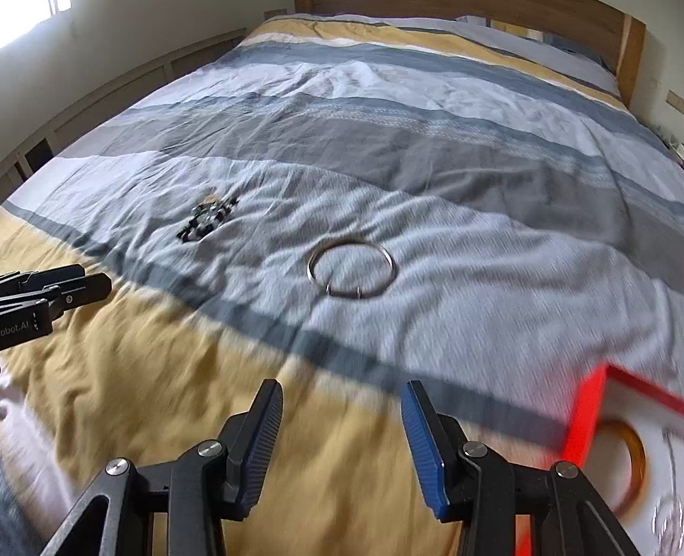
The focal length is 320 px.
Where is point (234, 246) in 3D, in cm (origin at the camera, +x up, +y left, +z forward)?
(3.0, 9.7, 28.0)

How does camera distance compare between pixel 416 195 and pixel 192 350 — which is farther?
pixel 416 195

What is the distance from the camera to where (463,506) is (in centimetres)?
5.8

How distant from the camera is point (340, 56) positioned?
833 mm

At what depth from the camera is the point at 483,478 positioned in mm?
61

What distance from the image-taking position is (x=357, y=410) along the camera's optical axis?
18.1 centimetres

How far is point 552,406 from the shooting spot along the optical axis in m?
0.168

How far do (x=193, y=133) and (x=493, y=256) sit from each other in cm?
49.9

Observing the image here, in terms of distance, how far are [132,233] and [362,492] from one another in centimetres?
34.1

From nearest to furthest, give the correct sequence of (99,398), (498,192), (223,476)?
(223,476) → (99,398) → (498,192)

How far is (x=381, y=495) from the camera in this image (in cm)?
14.6

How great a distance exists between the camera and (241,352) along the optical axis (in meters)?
0.212

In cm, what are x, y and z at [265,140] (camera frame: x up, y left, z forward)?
(19.3, 10.5, 40.9)

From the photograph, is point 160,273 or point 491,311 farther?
point 160,273

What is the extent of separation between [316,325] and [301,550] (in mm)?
149

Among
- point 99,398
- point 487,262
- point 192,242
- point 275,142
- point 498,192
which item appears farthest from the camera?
point 275,142

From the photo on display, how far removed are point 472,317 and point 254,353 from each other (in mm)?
156

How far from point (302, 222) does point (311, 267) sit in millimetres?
57

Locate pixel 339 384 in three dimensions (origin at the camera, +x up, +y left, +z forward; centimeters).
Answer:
(-6.6, 0.2, 19.3)

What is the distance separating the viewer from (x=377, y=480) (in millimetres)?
152

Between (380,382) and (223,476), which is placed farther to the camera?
(380,382)

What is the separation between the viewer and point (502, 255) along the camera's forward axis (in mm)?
253

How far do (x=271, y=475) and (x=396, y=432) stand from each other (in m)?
0.078
